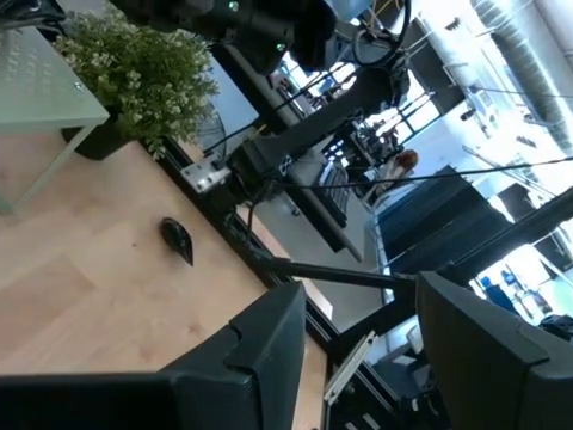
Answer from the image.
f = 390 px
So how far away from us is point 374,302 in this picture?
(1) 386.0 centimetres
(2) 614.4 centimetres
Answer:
1
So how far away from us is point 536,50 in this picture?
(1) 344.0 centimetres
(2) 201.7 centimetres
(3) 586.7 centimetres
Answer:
1
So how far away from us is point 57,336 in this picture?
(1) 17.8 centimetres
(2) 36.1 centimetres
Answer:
2
